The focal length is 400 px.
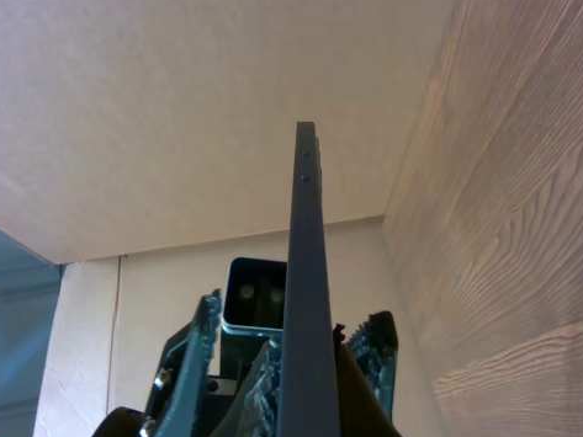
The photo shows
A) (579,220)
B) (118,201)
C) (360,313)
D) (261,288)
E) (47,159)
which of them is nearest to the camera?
(261,288)

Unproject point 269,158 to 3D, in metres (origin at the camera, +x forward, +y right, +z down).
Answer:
(0.697, -0.037, -0.104)

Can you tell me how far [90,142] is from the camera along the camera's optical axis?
0.614m

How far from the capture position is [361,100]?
60.3 cm

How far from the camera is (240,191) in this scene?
0.775 meters

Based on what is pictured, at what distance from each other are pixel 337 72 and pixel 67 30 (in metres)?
0.325

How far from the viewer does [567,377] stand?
39.1 centimetres

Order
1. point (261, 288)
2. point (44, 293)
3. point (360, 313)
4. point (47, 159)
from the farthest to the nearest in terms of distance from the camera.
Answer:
point (44, 293), point (360, 313), point (47, 159), point (261, 288)

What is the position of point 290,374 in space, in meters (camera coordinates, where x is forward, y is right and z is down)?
(0.067, 0.000, 0.026)

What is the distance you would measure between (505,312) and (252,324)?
0.397 m

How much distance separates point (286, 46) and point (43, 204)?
1.748 feet

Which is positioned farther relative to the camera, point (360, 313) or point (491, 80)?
point (360, 313)

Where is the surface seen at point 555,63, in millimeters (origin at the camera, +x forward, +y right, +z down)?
(331, 231, -136)

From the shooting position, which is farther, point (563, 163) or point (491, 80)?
point (491, 80)

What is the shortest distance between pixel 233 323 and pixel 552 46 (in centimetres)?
35.0

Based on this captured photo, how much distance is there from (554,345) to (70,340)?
96.2 cm

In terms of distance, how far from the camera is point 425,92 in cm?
60.0

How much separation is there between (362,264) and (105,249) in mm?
592

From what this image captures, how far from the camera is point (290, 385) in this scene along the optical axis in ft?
0.220

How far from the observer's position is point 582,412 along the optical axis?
377 millimetres

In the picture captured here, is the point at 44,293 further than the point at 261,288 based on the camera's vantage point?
Yes

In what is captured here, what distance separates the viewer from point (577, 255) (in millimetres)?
346

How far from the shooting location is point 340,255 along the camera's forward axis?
38.92 inches
